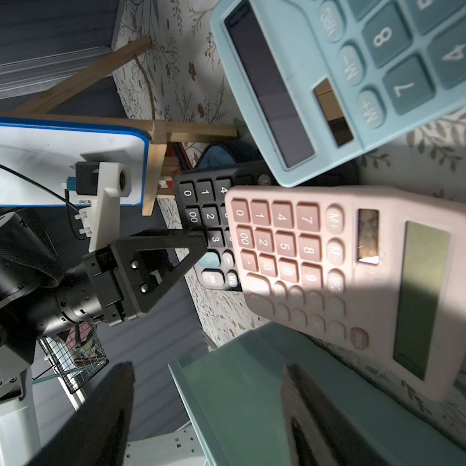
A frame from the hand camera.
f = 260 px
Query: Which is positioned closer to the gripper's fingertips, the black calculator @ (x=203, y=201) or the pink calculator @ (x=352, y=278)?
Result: The pink calculator.
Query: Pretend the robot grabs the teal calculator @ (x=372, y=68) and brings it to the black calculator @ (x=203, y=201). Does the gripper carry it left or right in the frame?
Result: Left.
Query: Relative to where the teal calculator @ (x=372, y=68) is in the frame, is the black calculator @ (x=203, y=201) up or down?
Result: Down.
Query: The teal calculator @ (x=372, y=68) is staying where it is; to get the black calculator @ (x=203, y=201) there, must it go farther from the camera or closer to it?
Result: Closer.
